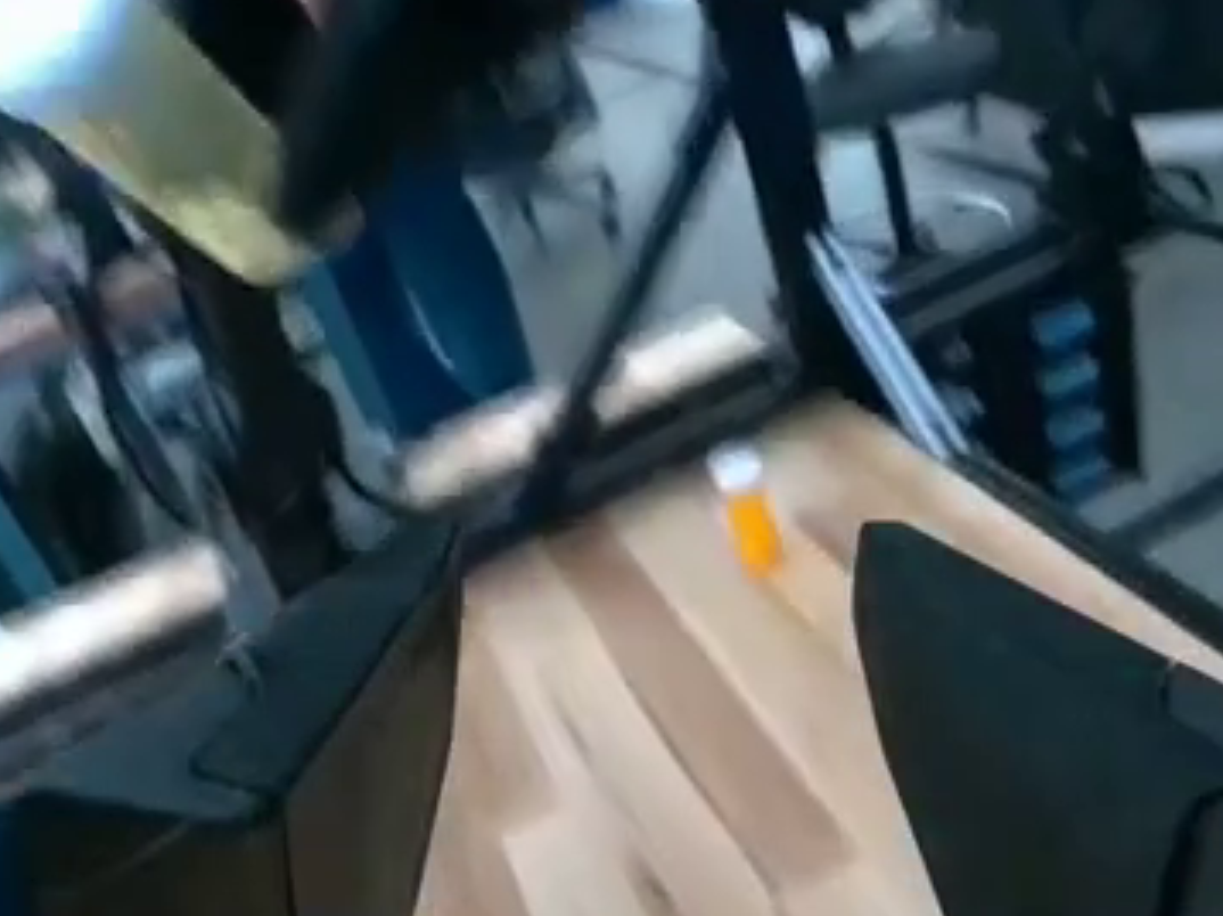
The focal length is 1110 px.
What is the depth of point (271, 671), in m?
0.071
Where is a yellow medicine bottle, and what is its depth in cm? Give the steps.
Location: (732, 463)
Edge pixels: (730, 450), (767, 571)
Size in the image = sqrt((767 - 730)^2 + (571 - 450)^2) = 127 px
Physical size: about 7.2 cm
Distance = focal length * physical size / size in the image = 1110 * 7.2 / 127 = 62.9 cm
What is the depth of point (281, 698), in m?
0.068
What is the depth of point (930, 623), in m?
0.088
